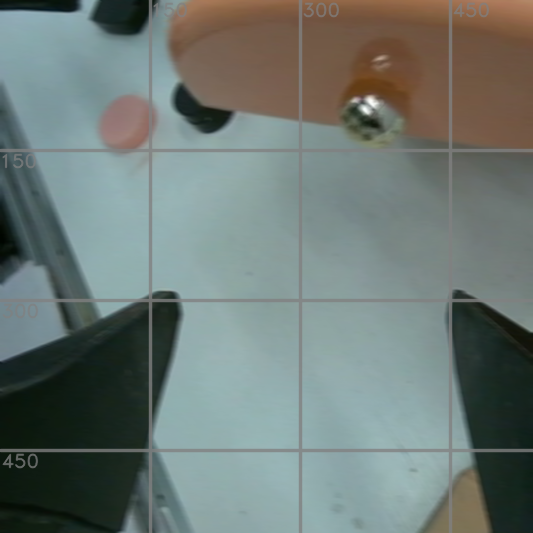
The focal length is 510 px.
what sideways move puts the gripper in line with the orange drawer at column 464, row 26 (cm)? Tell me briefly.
Around 3.8 cm to the right.
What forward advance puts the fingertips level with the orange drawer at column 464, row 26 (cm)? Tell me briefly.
3.9 cm in the pointing direction.
